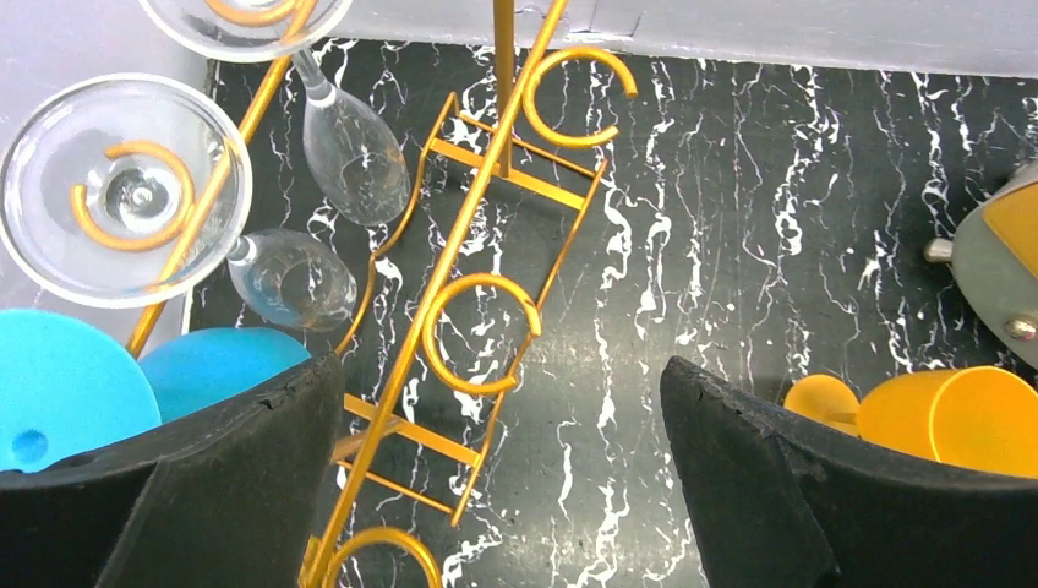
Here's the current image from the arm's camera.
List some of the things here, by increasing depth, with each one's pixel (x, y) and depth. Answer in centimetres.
clear wine glass: [98, 188], 15.7 cm
yellow goblet: [981, 418], 36.5 cm

